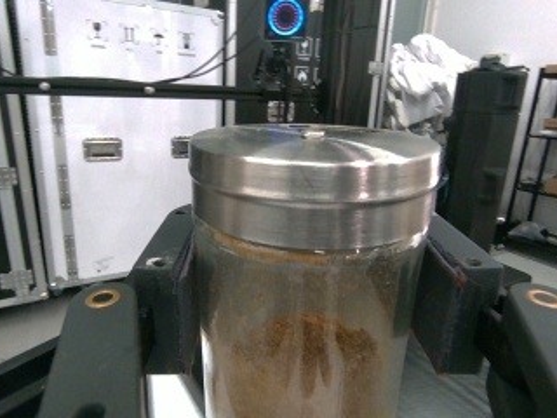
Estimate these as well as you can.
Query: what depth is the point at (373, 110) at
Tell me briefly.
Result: 2.40m from the camera.
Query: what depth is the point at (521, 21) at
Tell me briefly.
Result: 2.74m from the camera.
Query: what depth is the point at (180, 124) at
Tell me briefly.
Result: 1.76m from the camera.
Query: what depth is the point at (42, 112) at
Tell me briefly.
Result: 1.46m from the camera.
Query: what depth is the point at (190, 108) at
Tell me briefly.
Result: 1.77m from the camera.
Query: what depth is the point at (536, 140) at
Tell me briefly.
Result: 2.79m from the camera.
